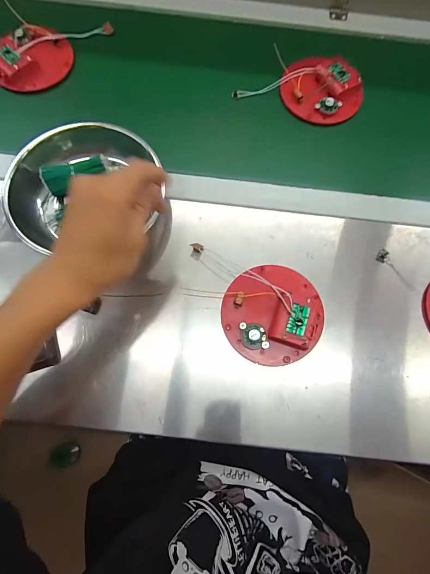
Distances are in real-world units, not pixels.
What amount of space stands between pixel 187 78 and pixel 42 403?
59.2 centimetres

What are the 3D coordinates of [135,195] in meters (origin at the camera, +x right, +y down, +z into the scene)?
(-0.067, -0.076, 0.271)

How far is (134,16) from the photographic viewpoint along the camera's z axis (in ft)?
1.732

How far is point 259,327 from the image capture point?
35.6cm

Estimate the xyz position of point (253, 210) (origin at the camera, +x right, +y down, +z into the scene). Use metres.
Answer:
(0.053, -0.100, 0.420)

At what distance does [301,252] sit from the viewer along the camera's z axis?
1.308ft

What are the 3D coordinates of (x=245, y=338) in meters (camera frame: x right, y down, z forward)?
(0.037, 0.062, 0.356)

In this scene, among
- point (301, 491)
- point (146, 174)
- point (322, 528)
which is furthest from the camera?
point (301, 491)

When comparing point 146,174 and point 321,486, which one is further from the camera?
point 321,486

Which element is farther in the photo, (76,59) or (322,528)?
(76,59)

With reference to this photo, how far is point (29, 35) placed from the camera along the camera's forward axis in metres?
0.509

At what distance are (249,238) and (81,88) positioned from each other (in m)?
0.362

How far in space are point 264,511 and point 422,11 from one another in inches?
47.78

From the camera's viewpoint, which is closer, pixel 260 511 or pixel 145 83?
pixel 260 511

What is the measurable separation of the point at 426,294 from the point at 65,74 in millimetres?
603

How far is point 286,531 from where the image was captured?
0.342 metres

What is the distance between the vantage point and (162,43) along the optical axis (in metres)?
0.535

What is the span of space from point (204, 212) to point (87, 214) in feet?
0.620

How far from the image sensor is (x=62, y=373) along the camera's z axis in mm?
523

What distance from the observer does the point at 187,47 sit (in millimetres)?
541

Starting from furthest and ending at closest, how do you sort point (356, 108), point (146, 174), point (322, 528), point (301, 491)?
1. point (356, 108)
2. point (301, 491)
3. point (322, 528)
4. point (146, 174)

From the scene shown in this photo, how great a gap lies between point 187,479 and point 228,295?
227 millimetres

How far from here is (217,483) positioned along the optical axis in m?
0.356
